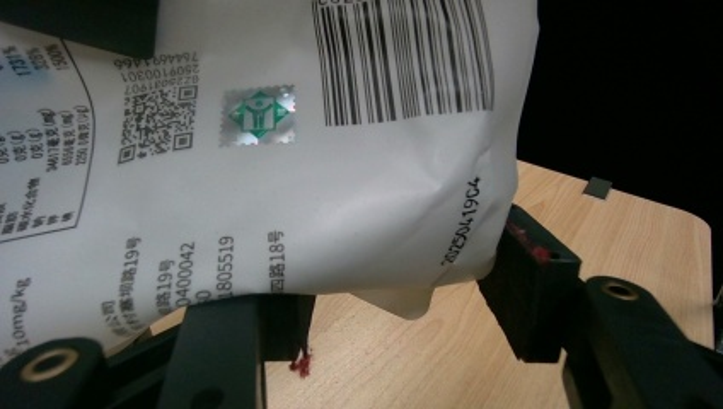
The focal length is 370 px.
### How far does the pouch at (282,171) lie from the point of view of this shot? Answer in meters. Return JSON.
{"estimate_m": 0.060}

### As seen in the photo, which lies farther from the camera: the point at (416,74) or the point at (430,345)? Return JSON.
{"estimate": "point at (430,345)"}

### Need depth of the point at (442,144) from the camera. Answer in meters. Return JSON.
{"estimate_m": 0.060}

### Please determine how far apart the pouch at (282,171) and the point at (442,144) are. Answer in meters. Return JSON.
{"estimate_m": 0.026}

